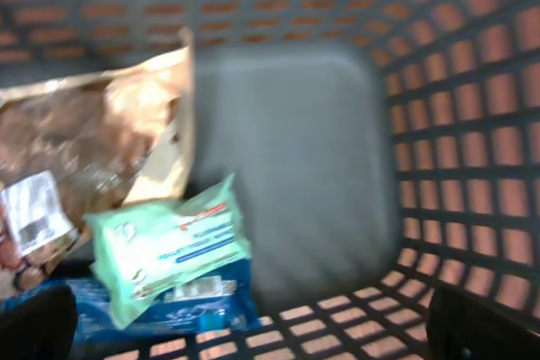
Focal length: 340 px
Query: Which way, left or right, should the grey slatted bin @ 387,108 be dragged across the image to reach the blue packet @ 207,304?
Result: left
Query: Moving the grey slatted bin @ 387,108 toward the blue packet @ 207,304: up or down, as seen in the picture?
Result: down
